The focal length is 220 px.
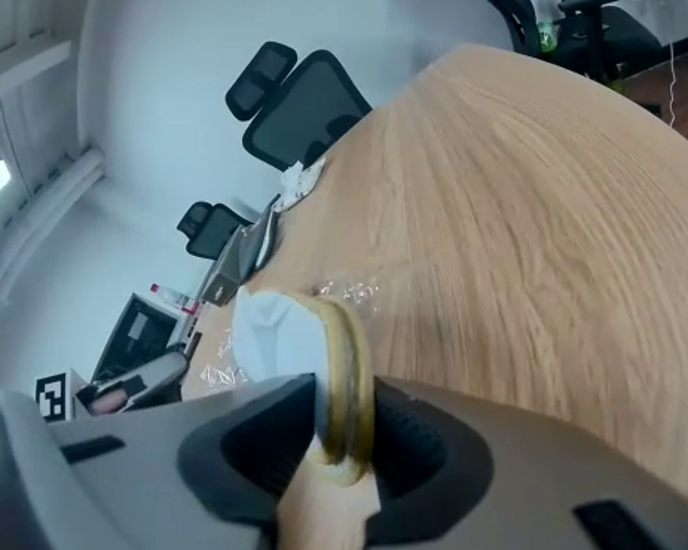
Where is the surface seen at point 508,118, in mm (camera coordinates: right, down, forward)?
(150, -140, 151)

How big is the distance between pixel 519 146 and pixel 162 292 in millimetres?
1038

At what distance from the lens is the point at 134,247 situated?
2067mm

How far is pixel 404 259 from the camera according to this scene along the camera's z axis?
0.173m

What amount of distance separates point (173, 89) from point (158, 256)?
196.0 centimetres

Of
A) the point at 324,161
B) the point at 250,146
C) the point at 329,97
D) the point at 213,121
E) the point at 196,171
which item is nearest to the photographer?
the point at 324,161

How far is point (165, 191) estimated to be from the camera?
177.2 cm

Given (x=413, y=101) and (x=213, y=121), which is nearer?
(x=413, y=101)

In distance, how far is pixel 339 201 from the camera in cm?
33.4

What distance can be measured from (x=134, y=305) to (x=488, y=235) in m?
3.257

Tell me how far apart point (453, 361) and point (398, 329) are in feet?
0.145

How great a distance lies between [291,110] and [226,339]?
904 millimetres

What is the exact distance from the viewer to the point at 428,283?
0.477 ft

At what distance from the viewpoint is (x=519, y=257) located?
0.106m

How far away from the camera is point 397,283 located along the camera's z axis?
166 mm

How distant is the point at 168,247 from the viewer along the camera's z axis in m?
2.379

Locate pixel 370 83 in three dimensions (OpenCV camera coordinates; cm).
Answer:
(15.3, -103.9, 99.7)

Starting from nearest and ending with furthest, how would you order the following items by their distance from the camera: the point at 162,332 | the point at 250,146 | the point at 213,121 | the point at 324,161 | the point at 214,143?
the point at 324,161 → the point at 250,146 → the point at 213,121 → the point at 214,143 → the point at 162,332

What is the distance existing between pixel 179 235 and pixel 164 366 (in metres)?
2.745

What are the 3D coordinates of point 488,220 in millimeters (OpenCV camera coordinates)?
(94, -35, 131)

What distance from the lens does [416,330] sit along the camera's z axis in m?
0.134

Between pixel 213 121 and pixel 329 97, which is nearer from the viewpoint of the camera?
pixel 329 97
